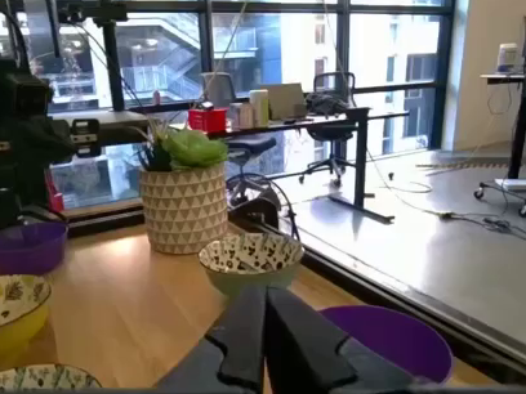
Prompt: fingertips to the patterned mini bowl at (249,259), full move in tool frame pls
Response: Right: 0.018 m, then down: 0.169 m, then forward: 0.393 m

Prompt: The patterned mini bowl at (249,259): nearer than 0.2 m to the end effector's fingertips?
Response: No

